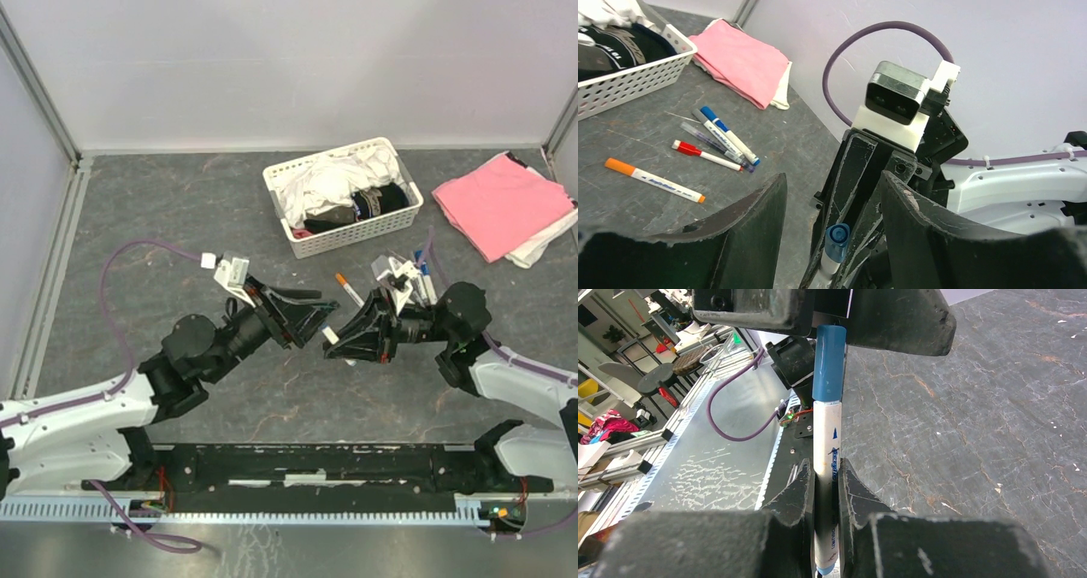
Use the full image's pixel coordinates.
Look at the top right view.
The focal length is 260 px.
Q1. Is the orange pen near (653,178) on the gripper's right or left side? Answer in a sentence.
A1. Pretty sure it's left.

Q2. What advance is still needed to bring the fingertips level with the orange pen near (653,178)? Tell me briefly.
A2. Estimated 4.0 inches.

